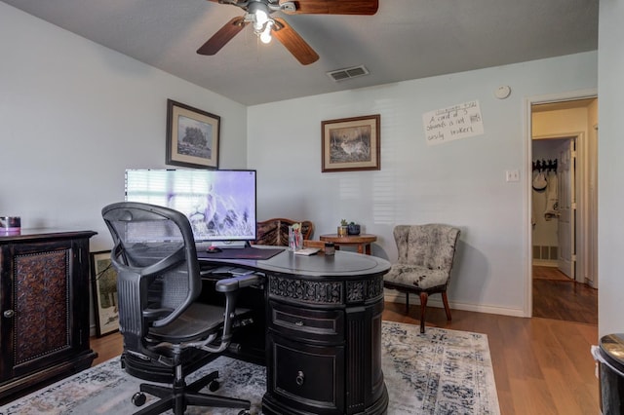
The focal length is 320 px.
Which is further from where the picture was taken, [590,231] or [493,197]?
[590,231]

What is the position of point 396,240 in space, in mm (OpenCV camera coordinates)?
(894, 346, 3426)

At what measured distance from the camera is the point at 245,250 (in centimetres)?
219

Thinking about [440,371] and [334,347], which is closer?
[334,347]

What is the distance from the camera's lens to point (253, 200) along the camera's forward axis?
7.48ft

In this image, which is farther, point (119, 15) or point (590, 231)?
point (590, 231)

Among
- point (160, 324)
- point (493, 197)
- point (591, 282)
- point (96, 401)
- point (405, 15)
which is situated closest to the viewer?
point (160, 324)

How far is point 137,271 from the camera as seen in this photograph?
4.61ft

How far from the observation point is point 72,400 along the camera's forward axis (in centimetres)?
179

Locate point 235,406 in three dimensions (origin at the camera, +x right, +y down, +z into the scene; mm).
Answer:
(-378, 984, 1594)

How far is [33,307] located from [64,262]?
0.29m

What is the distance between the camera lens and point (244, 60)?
306 centimetres

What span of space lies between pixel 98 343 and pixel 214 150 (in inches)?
89.7

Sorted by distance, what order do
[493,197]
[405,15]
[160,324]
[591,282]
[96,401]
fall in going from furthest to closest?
1. [591,282]
2. [493,197]
3. [405,15]
4. [96,401]
5. [160,324]

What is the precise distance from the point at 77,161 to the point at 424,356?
3.07m

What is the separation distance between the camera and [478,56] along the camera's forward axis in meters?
2.96

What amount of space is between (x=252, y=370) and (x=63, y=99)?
2.49 m

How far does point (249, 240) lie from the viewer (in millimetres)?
2299

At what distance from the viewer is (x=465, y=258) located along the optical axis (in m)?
3.33

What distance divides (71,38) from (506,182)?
400cm

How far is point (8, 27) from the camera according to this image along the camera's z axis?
222cm

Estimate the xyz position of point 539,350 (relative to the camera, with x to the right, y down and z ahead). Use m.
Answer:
(1.69, 1.06, 2.39)

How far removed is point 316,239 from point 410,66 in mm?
2195
